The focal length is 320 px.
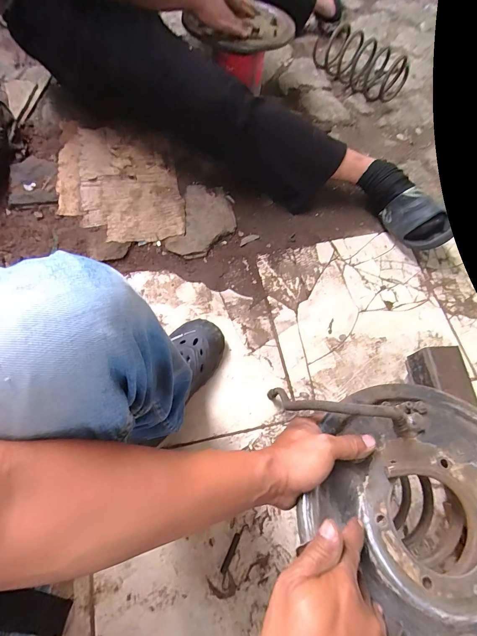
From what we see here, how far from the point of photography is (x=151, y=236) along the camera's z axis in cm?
77.9

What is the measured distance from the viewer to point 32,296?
193mm

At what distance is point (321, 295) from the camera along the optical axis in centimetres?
74.1

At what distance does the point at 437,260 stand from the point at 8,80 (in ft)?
4.006

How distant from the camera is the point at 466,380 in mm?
509

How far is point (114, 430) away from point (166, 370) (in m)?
0.126

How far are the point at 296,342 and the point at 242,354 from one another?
0.401ft

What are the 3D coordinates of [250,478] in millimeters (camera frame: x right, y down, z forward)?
(10, 144, 288)

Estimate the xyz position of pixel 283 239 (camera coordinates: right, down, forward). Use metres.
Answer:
(0.114, -0.197, 0.801)

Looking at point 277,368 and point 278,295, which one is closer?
point 277,368

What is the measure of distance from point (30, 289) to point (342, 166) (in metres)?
0.740

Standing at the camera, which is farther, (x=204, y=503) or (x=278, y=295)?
(x=278, y=295)

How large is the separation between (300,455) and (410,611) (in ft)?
0.528

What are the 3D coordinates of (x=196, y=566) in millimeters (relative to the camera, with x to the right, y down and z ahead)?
(-70, 415, 534)

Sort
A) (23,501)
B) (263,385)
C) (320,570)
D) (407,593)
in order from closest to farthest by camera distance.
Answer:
(23,501) → (320,570) → (407,593) → (263,385)

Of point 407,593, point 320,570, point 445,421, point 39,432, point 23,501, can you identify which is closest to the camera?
point 23,501

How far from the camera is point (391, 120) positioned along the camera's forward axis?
3.114 feet

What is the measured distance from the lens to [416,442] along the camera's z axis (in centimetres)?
35.7

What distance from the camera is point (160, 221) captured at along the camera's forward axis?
0.787m

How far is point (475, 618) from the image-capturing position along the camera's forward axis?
28.0 centimetres

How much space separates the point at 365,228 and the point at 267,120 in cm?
34.8

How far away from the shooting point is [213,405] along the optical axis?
2.129 ft
